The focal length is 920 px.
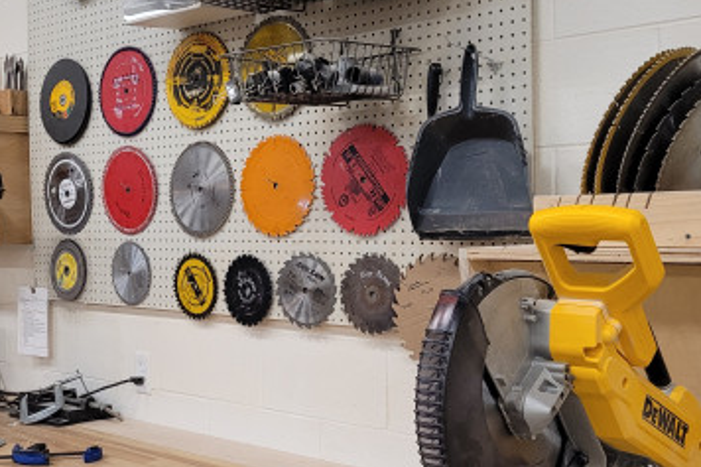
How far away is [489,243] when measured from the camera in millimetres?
1743

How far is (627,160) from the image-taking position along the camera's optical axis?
54.1 inches

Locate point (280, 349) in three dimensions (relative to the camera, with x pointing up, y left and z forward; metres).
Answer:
(-0.27, 0.16, 2.14)

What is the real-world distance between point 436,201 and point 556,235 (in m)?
0.78

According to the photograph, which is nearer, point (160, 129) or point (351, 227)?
point (351, 227)

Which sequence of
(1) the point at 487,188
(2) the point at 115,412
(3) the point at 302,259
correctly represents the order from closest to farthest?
(1) the point at 487,188
(3) the point at 302,259
(2) the point at 115,412

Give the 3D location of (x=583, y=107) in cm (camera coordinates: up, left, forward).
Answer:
(22, -41, 168)

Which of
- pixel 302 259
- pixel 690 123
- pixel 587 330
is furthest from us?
pixel 302 259

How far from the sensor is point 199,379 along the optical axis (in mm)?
2318

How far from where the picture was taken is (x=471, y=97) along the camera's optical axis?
5.70 feet

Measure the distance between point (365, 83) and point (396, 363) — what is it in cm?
58

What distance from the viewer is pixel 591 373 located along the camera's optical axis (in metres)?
0.93

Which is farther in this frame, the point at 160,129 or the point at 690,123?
the point at 160,129

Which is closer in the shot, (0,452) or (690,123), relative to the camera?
(690,123)

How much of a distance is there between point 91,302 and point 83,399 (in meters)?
0.27

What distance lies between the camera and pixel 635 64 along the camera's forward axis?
1627 mm

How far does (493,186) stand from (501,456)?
0.82m

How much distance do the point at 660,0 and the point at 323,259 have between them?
2.74ft

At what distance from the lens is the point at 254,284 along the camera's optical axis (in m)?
2.14

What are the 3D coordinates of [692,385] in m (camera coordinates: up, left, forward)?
(-0.22, -0.50, 1.42)

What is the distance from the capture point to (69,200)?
2.61 m

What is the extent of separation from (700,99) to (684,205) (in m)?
0.17

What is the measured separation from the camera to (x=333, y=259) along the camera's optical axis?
1.99m
